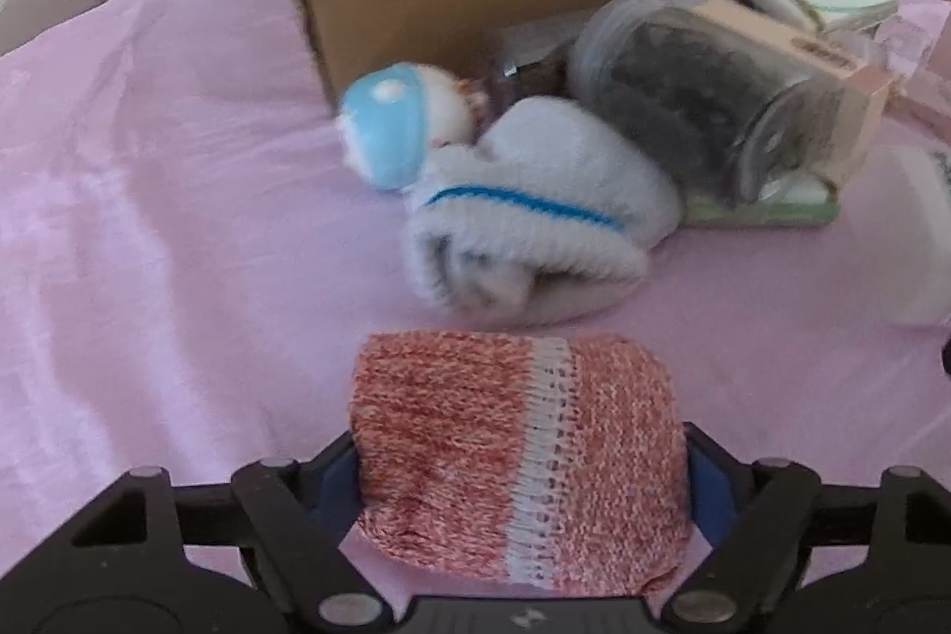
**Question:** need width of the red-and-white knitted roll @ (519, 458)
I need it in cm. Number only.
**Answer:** 7.2

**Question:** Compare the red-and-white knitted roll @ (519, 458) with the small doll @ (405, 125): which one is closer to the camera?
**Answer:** red-and-white knitted roll

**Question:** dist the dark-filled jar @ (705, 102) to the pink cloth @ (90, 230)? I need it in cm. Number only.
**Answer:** 24.7

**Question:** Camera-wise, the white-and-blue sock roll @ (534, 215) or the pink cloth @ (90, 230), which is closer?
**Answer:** white-and-blue sock roll

